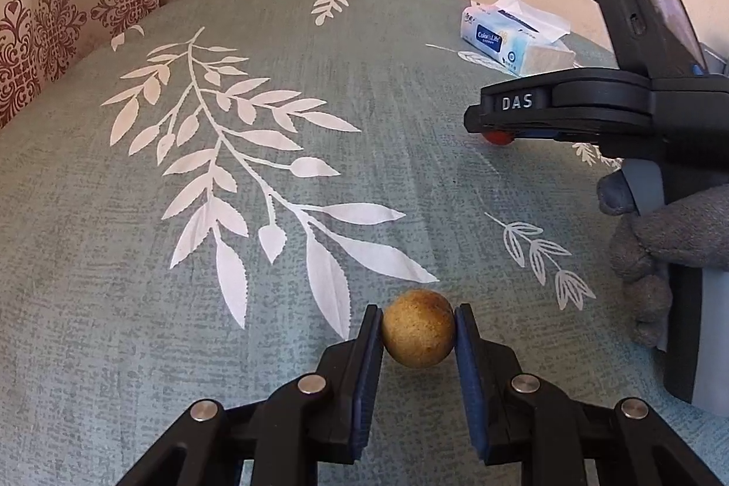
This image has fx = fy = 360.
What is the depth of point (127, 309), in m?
0.115
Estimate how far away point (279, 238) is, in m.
0.163
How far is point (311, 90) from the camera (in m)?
0.260
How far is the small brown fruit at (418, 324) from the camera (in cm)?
11.5
